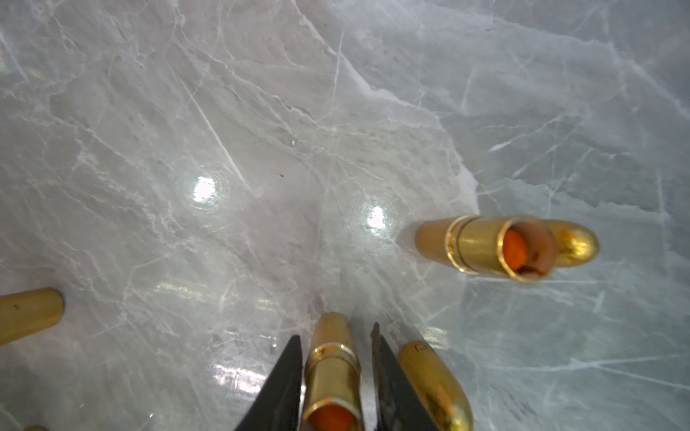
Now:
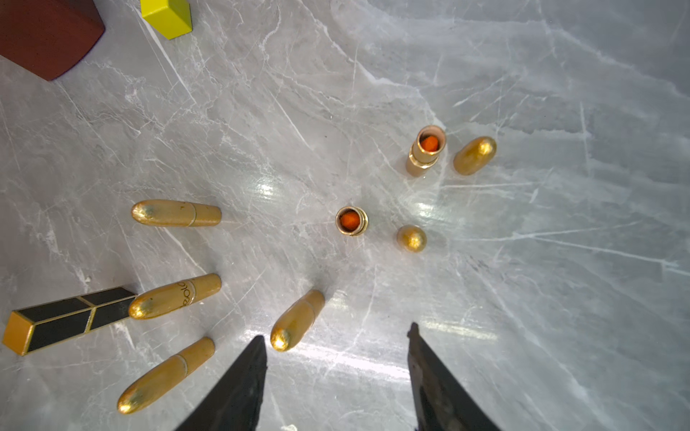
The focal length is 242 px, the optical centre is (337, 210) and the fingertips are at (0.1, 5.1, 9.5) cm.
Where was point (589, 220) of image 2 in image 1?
[670, 342]
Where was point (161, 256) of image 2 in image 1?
out of view
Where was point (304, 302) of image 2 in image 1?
out of view
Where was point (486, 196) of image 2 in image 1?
[533, 299]
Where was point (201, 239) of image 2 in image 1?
[15, 355]
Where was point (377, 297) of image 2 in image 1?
out of view
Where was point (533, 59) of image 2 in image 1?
[598, 97]
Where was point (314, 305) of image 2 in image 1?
out of view
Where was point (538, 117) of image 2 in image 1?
[605, 183]
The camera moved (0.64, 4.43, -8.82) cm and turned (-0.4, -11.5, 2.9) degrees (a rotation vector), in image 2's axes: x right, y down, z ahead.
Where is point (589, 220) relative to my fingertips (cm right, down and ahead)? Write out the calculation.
Same point in image 1: (670, 342)
Lens distortion: small
Without the rotation = (670, 342) rotated by (0.4, 11.5, -2.9) degrees = (876, 369)
Shift in x = 876 - 589 = 287 px
Pixels from centre = 876 - 337 = 539 px
Depth = (focal length * move right - pixels from centre * move ahead) / shift = (242 * 0.64 - 539 * (-8.82)) / 287 = (154.88 - (-4753.98)) / 287 = 4908.86 / 287 = 17.1 cm
Right of the camera = (x - centre x) * depth / focal length = (589 - 337) * 17.1 / 242 = 17.8 cm
Down from the camera = (y - centre y) * depth / focal length = (220 - 210) * 17.1 / 242 = 0.7 cm
From the fingertips = (right, down, depth) - fingertips = (17.8, 0.7, 17.1) - (0.1, 5.1, 9.5) = (17.7, -4.4, 7.6) cm
Between the fingers? no
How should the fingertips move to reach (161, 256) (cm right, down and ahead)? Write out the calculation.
Same point in image 1: out of view, so can't triangulate
Estimated depth: about 23.8 cm
Right of the camera: about -17.3 cm
Down from the camera: about 4.2 cm
From the fingertips = (right, down, depth) - fingertips = (-17.3, 4.2, 23.8) - (0.1, 5.1, 9.5) = (-17.4, -0.9, 14.3) cm
Between the fingers? no
